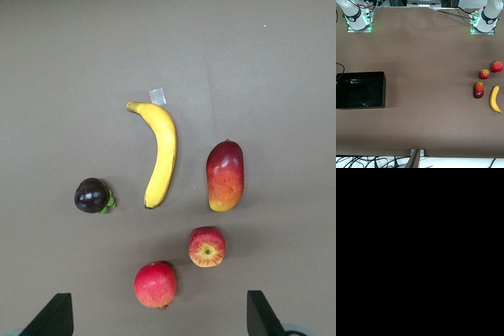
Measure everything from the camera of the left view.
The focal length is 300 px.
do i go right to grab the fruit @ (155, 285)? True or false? False
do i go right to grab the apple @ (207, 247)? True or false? True
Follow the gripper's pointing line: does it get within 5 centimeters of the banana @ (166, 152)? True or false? False
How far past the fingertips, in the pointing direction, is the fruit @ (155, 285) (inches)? 13.2 inches
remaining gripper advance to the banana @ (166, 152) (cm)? 34.5 centimeters
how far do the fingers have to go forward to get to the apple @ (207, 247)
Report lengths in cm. 32.8 centimeters
